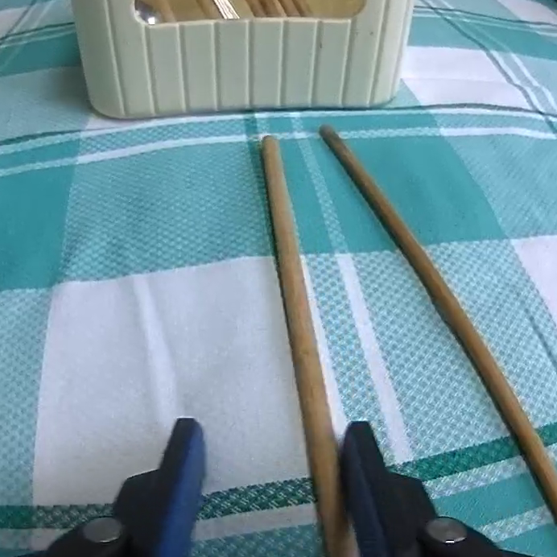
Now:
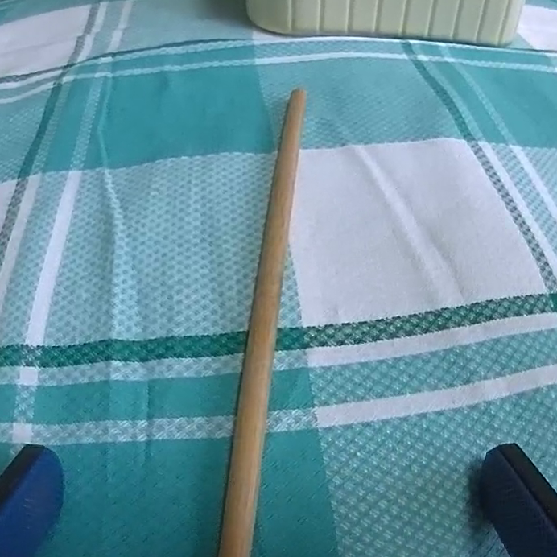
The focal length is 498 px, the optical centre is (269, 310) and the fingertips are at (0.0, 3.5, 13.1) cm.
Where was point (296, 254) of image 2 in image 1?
[41, 422]
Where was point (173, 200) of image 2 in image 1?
out of view
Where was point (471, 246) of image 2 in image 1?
[226, 417]
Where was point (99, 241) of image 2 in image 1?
out of view
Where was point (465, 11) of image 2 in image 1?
[323, 72]
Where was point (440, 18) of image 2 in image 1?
[293, 83]
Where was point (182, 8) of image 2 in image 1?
[34, 89]
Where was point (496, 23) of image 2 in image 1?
[364, 82]
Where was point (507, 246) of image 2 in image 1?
[273, 415]
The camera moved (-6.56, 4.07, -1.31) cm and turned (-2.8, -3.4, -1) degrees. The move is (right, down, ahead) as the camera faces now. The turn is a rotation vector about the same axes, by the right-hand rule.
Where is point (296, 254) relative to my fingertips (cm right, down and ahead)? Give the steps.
In image 1: (41, 422)
Lens distortion: too large to triangulate
Estimated depth: about 14.6 cm
Right of the camera = (x - centre x) * depth / focal length = (296 - 269) * 14.6 / 498 = 0.8 cm
Down from the camera = (y - centre y) * depth / focal length = (254 - 310) * 14.6 / 498 = -1.6 cm
Offset = (right, down, depth) - fingertips = (0.8, -1.6, 14.6) - (0.0, 3.5, 13.1) = (0.8, -5.1, 1.5) cm
Between the fingers? no
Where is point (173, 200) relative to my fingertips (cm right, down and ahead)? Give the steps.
In image 1: out of view, so can't triangulate
Estimated depth: about 15.9 cm
Right of the camera: about -3.2 cm
Down from the camera: about -3.6 cm
Offset = (right, down, depth) - fingertips = (-3.2, -3.6, 15.9) - (0.0, 3.5, 13.1) = (-3.2, -7.1, 2.8) cm
Between the fingers? no
